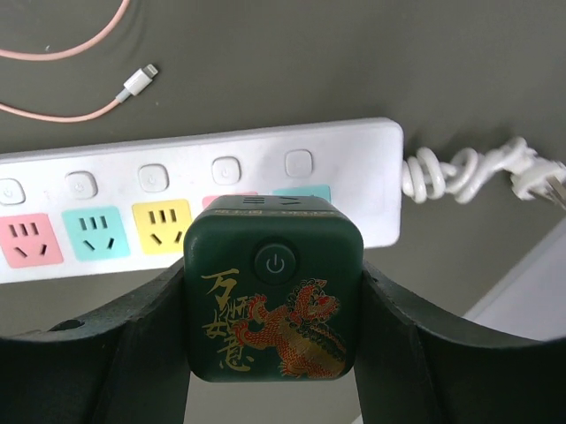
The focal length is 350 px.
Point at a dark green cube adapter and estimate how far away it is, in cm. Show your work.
Position in the image: (274, 261)
Endpoints: (185, 288), (359, 288)
Span in pixels = 359 - 185 = 174 px
Actual span ≈ 5.6 cm
Depth = focal length * actual span / span in pixels = 350 * 5.6 / 174 = 11.3 cm
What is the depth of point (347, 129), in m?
0.20
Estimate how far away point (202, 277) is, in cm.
10.9
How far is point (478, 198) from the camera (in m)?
0.24
